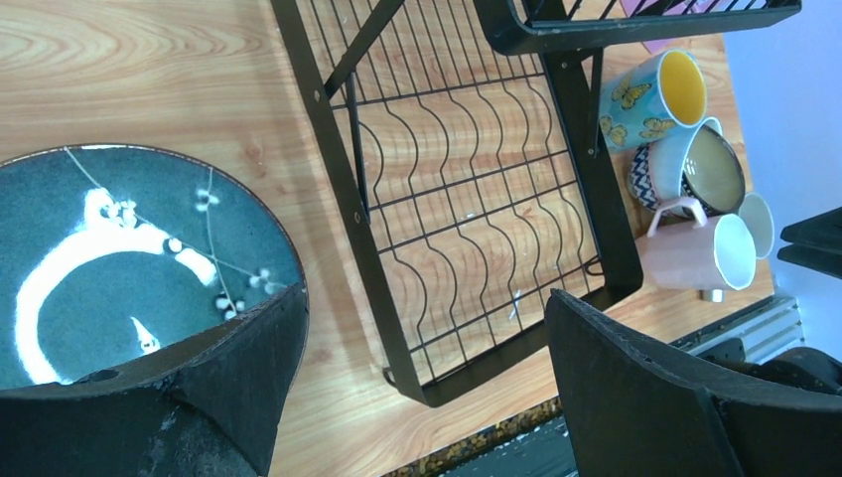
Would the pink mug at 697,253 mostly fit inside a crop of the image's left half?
no
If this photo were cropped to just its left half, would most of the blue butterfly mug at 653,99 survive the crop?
no
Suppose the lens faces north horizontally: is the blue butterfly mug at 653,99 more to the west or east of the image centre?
east
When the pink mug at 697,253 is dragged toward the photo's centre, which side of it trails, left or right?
right
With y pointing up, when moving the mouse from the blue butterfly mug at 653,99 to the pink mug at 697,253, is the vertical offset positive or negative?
negative
